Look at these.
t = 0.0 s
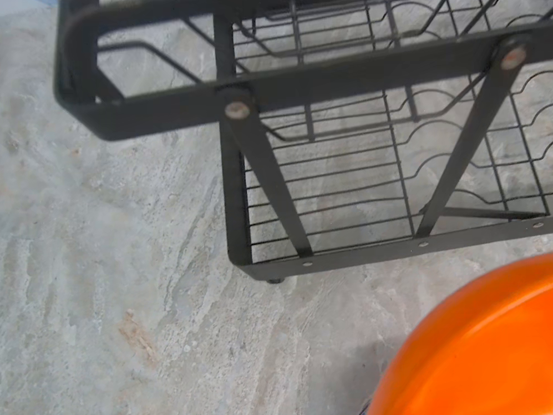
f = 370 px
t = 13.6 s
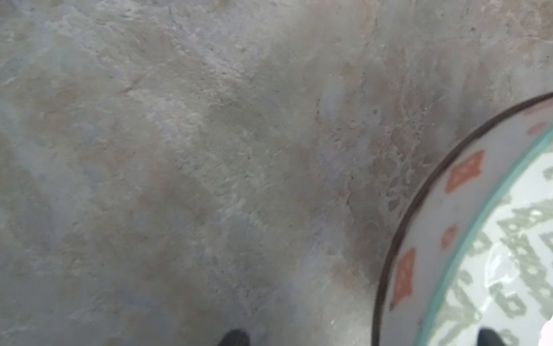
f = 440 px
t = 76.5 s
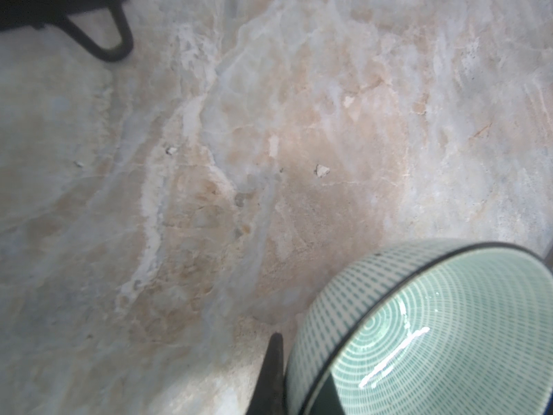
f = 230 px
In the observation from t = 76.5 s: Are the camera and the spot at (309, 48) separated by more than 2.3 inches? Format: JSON {"estimate": true}
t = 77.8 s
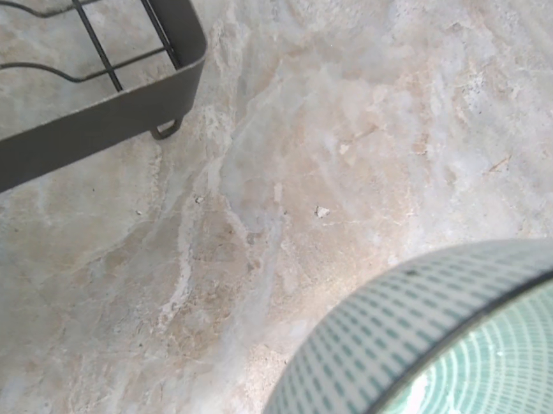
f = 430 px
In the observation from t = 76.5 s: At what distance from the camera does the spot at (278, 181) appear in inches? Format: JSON {"estimate_in": 4.8}
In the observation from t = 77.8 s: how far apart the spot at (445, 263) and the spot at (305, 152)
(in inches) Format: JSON {"estimate_in": 7.5}
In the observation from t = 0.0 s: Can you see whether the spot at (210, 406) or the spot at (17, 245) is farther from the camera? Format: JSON {"estimate": "spot at (17, 245)"}
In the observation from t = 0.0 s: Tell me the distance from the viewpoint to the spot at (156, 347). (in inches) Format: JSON {"estimate_in": 14.4}
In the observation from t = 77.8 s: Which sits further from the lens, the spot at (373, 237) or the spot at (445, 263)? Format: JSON {"estimate": "spot at (373, 237)"}
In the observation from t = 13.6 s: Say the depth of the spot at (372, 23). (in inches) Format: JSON {"estimate_in": 6.1}
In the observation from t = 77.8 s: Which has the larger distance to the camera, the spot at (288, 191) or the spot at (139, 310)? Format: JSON {"estimate": "spot at (288, 191)"}
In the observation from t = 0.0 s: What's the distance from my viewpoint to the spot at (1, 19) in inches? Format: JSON {"estimate_in": 21.5}
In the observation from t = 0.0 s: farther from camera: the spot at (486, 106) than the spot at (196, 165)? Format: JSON {"estimate": false}
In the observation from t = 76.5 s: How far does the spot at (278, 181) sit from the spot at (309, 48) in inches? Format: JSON {"estimate_in": 2.8}
